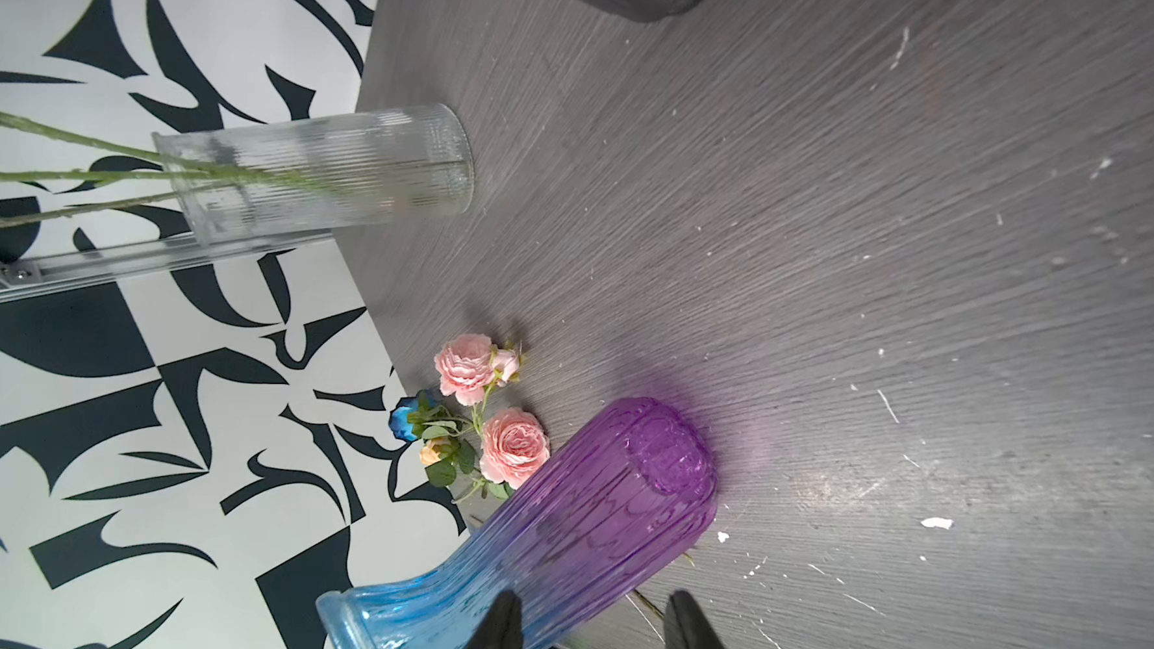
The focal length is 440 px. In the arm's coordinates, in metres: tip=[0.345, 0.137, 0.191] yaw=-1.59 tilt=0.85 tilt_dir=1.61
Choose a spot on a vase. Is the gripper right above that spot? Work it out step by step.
Vase: at (543, 540)
Going straight down, the gripper lands at: (591, 612)
Error right in the picture ~ -0.094 m
Error up in the picture ~ -0.103 m (measured in the arm's xy plane; from this camera angle, the point appears above the landing spot)
Picture right, in the arm's axes = (cos(yaw), sin(yaw)) = (cos(-1.59), sin(-1.59)) = (-0.019, -1.000)
Picture up, in the arm's axes = (-sin(yaw), cos(yaw)) = (1.000, -0.019)
Move = error right * picture right + error up * picture up = -0.094 * (-0.019, -1.000) + (-0.103) * (1.000, -0.019) = (-0.101, 0.096) m
Target = tip + move = (0.345, 0.137) + (-0.101, 0.096) = (0.244, 0.233) m
Length of the move = sqrt((-0.101)**2 + 0.096**2) = 0.139 m
Lined up (within 0.02 m)? 0.139 >= 0.02, so no
